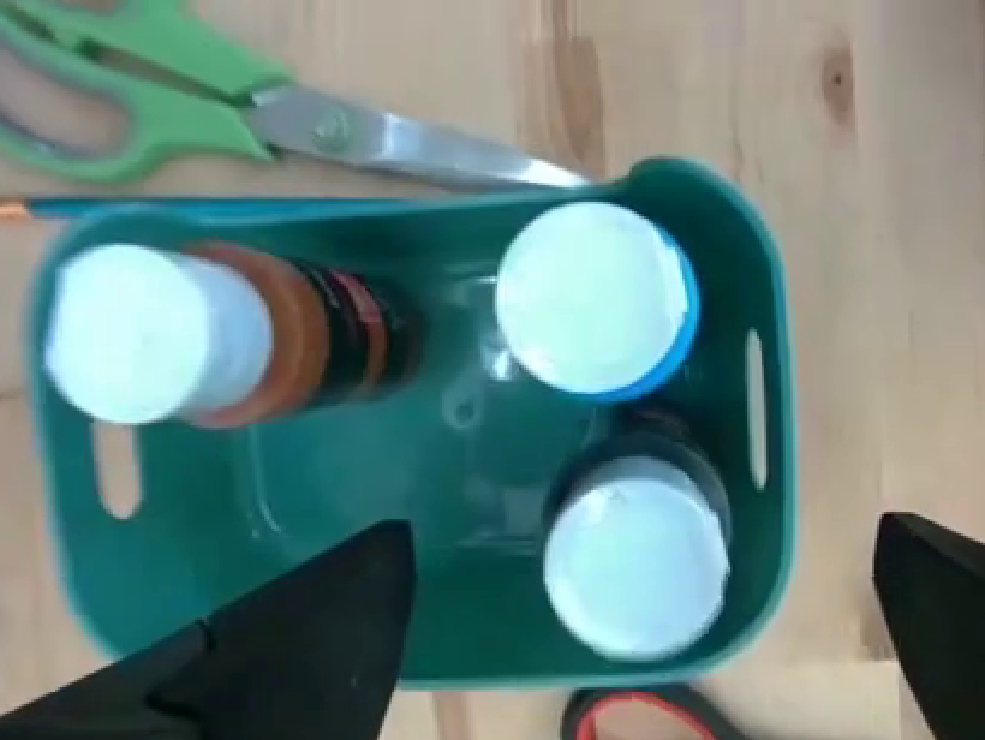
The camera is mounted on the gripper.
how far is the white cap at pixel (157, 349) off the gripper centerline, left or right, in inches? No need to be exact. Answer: left: 3
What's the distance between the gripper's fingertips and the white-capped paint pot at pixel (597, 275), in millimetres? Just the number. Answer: 40
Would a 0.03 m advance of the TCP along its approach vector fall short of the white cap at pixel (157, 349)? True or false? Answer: False
